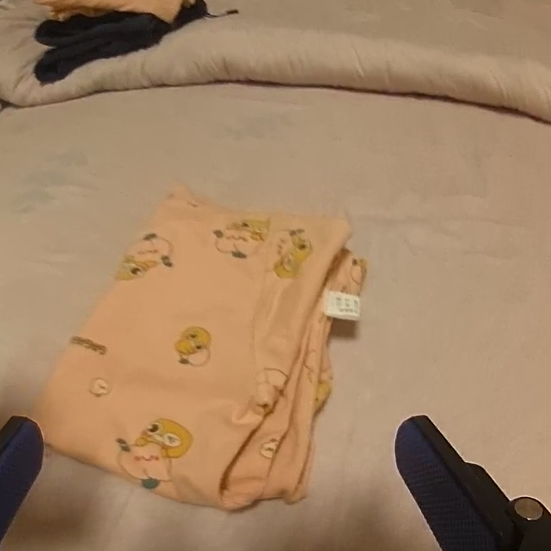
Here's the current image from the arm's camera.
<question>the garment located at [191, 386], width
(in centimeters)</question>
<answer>I'd say 16.9 centimeters.</answer>
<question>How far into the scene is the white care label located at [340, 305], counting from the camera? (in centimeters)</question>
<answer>About 26.2 centimeters from the camera.</answer>
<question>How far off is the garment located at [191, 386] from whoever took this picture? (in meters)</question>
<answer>Somewhere near 0.246 meters.</answer>
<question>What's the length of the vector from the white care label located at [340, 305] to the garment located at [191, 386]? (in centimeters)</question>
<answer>I'd say 10.6 centimeters.</answer>
